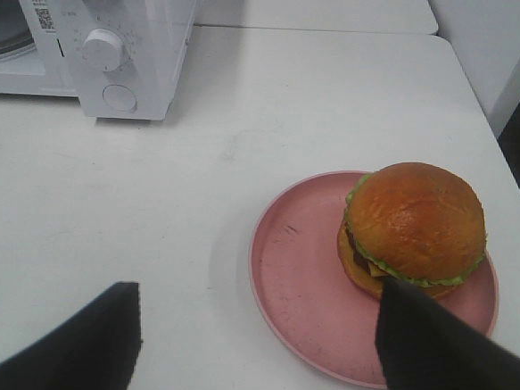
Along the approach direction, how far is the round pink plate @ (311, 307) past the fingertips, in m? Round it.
About 0.22m along the axis.

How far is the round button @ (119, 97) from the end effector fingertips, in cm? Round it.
About 43cm.

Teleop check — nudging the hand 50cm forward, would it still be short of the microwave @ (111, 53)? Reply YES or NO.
NO

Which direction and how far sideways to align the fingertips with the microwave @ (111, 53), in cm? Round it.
Should be 14cm left.

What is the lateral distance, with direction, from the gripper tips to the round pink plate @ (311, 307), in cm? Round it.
Best guess: 5cm right.

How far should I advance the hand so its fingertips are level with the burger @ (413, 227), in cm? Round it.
19cm in the pointing direction.

